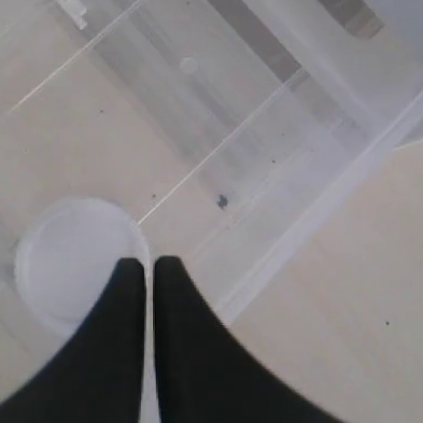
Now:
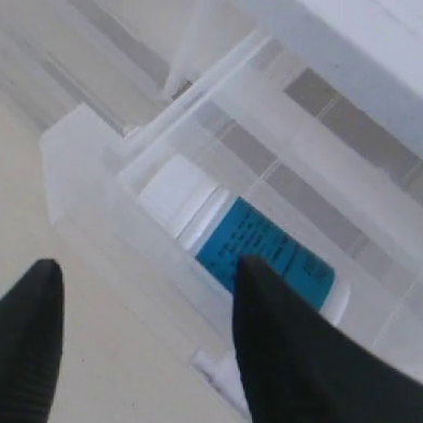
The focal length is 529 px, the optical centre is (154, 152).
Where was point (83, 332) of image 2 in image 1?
[26, 127]
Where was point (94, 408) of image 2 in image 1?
[32, 190]
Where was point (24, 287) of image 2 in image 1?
on the gripper
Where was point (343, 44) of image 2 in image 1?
out of view
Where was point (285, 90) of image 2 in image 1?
out of view
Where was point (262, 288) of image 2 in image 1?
on the gripper
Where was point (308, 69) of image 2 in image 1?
out of view
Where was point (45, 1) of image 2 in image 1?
out of view
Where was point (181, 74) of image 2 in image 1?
out of view
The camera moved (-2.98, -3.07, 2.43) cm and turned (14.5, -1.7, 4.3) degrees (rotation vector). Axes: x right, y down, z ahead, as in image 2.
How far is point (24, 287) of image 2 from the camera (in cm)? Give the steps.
In image 1: it moves with the camera, so can't triangulate
Depth by eye ≈ 10.0 cm
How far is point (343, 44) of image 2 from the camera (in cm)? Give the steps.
In image 1: out of view, so can't triangulate
Depth by eye ≈ 14.9 cm
